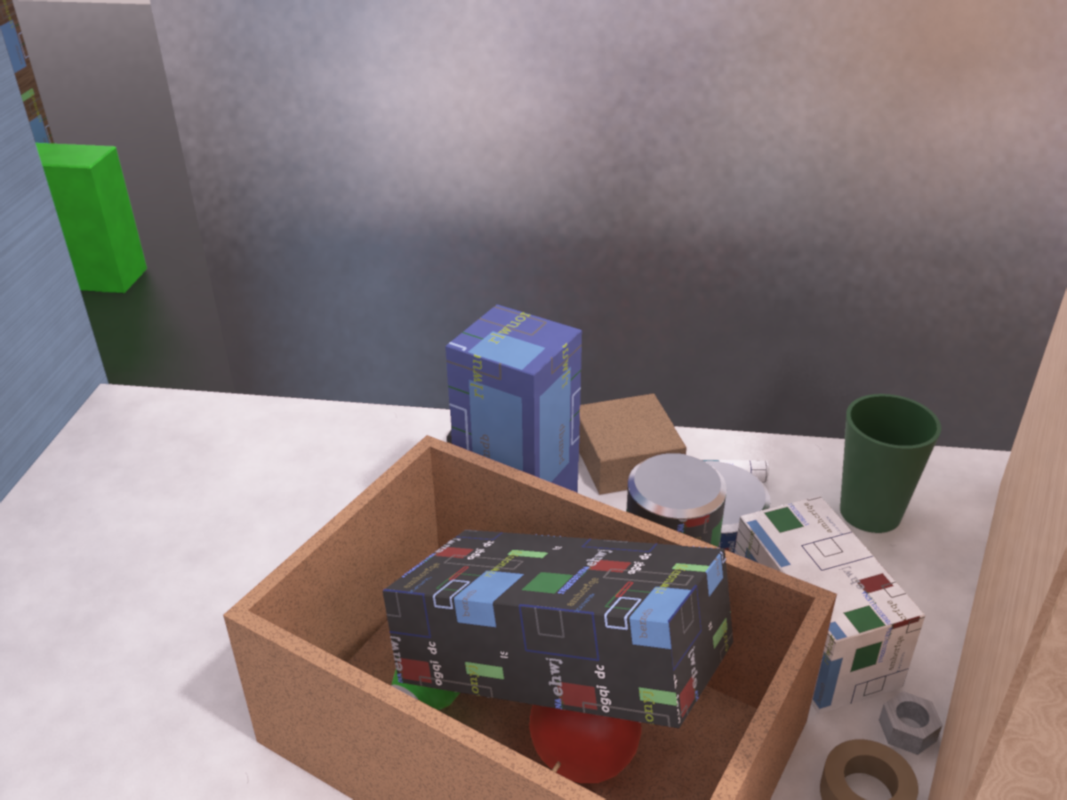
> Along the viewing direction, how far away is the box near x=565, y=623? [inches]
21.3 inches.
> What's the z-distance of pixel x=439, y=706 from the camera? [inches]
25.9 inches.
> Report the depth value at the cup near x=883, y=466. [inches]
30.3 inches.
